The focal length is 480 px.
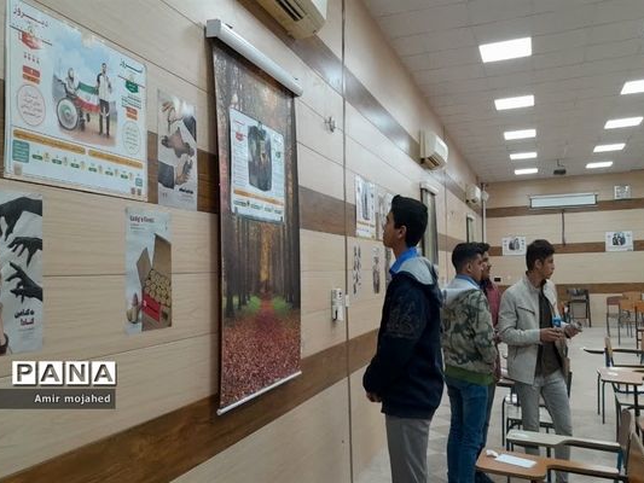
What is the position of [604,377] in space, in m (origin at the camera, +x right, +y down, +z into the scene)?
(2.24, 1.08, 3.90)

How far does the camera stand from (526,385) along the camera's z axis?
3088 mm

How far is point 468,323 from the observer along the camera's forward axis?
2.88m

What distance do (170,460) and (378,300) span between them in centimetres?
274

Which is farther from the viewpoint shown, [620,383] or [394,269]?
[620,383]

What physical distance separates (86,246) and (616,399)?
168 inches

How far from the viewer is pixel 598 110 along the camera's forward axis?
7.19 metres

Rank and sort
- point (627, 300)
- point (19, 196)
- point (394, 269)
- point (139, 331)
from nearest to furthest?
point (19, 196) → point (139, 331) → point (394, 269) → point (627, 300)

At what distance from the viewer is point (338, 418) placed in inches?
126

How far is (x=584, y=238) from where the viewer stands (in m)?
12.8

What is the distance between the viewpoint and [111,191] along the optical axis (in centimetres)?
140

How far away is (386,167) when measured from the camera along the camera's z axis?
4.51 metres

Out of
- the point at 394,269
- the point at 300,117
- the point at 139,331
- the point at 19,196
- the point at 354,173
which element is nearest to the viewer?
the point at 19,196

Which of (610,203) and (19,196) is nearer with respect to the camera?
(19,196)

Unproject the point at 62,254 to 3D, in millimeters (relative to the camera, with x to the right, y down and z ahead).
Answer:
(-672, 33, 1232)

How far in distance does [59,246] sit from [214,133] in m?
0.87

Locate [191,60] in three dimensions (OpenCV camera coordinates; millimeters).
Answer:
(-494, -684, 1816)

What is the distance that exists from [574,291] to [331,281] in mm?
11167

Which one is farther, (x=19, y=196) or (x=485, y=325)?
(x=485, y=325)

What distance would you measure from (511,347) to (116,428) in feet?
8.48

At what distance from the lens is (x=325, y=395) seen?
3.00 m

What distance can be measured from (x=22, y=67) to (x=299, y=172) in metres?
1.65

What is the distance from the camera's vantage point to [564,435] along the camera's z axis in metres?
3.00
